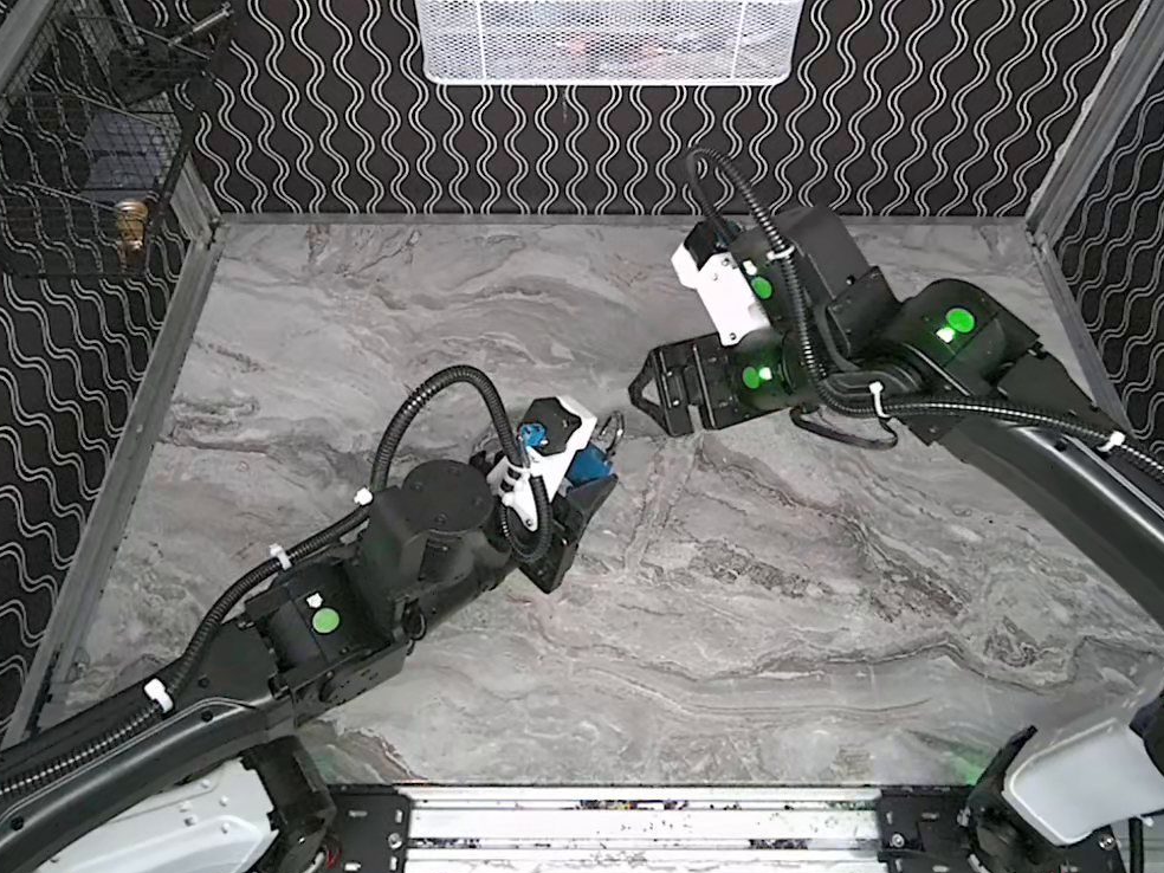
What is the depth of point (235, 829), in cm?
60.9
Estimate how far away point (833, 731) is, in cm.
82.0
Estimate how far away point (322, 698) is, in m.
0.525
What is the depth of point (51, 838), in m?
0.445
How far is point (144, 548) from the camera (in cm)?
93.0
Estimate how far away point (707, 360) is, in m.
0.616
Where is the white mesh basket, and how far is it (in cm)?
(736, 27), 88.3 cm
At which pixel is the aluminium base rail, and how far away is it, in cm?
(465, 846), 76.7 cm
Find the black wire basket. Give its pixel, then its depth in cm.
(62, 167), 94.2 cm
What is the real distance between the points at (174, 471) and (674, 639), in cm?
57.6
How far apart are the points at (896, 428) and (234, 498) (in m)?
0.739
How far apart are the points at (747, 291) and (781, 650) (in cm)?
46.5
